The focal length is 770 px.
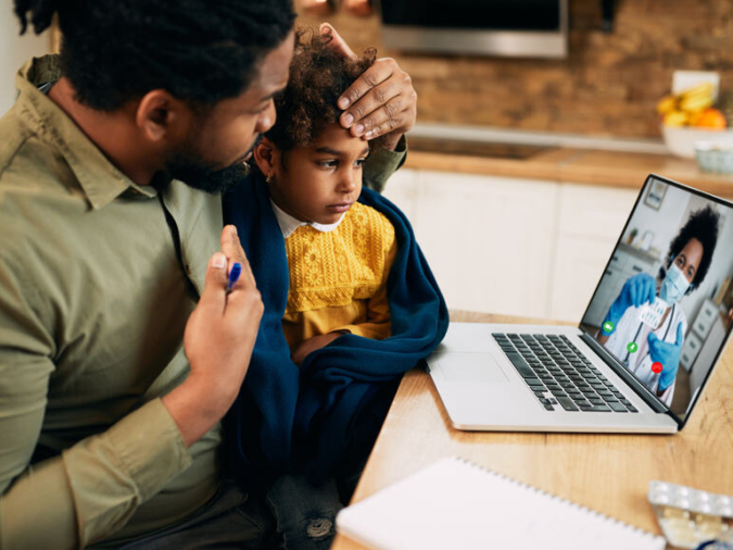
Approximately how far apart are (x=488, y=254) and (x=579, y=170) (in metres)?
0.47

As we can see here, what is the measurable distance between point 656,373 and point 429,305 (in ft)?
1.21

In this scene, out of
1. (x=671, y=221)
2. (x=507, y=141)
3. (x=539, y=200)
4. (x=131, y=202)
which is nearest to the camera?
(x=131, y=202)

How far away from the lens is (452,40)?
131 inches

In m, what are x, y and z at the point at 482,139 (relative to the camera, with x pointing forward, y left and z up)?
(3.45, -0.52, 0.60)

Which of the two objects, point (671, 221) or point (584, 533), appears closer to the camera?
point (584, 533)

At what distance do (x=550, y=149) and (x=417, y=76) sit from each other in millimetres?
705

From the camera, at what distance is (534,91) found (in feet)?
11.0

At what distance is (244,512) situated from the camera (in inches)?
45.0

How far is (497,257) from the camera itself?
296 cm

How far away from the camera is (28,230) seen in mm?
837

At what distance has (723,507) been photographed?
821 mm

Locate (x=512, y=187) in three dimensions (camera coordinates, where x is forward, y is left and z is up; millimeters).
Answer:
(2858, -536, 322)

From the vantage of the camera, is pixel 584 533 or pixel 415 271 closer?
pixel 584 533

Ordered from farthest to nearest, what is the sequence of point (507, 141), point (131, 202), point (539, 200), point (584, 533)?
point (507, 141) > point (539, 200) > point (131, 202) > point (584, 533)

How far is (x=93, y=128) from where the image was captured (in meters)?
0.92

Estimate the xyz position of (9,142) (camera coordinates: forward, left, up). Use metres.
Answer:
(0.89, 0.42, 0.15)

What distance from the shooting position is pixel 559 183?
9.18 feet

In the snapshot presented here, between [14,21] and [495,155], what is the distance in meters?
2.00

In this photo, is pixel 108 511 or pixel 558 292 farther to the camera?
pixel 558 292

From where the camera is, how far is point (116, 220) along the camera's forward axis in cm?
95

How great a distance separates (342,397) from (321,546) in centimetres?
21

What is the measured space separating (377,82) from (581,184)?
1679 mm
